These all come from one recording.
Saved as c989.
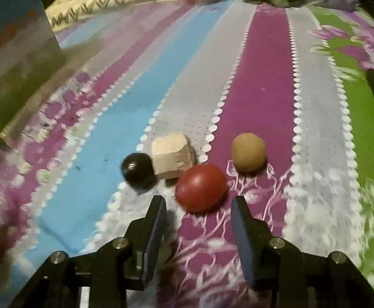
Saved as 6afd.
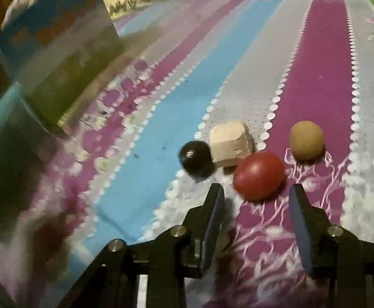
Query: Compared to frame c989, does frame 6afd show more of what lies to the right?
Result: no
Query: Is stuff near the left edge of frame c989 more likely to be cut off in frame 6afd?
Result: no
